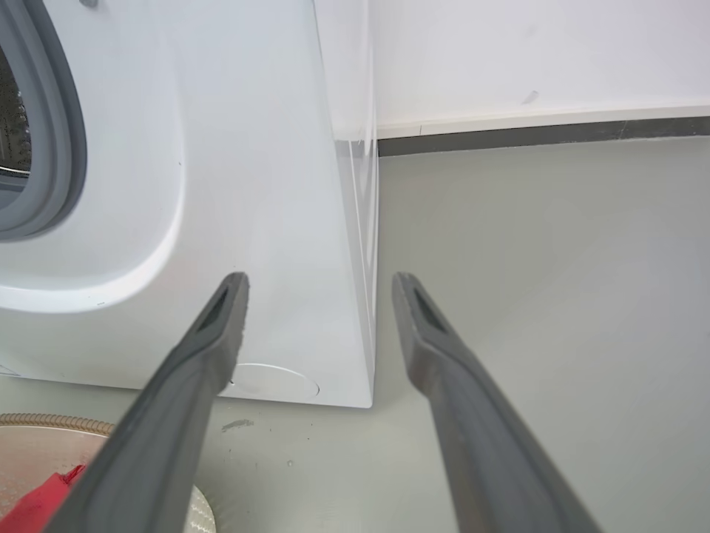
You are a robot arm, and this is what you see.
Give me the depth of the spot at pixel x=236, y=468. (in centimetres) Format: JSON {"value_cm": 43.7}
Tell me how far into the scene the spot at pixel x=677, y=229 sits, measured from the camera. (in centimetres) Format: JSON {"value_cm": 62.9}
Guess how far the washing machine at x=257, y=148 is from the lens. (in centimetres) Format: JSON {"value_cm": 18.1}
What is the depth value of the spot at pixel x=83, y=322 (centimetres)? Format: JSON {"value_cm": 33.4}
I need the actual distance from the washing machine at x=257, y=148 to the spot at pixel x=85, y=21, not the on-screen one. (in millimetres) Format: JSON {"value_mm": 99}
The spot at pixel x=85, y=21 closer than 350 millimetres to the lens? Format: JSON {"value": true}
